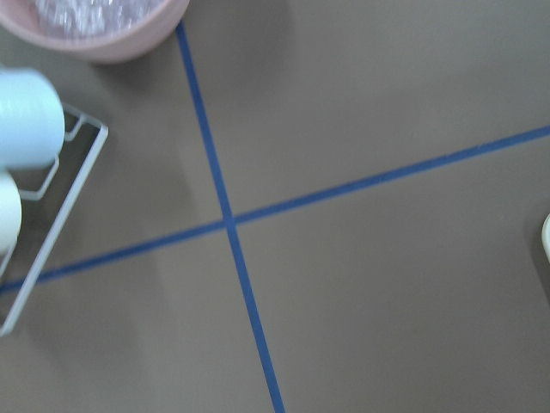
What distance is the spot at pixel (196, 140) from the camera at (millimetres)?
Approximately 419 mm.
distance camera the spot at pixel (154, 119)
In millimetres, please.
Approximately 421 mm.
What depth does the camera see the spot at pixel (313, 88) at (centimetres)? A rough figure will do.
Approximately 42 cm.
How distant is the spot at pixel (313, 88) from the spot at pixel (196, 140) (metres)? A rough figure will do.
Approximately 0.13 m.
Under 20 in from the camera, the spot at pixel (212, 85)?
Yes.
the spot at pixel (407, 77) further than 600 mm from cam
No.
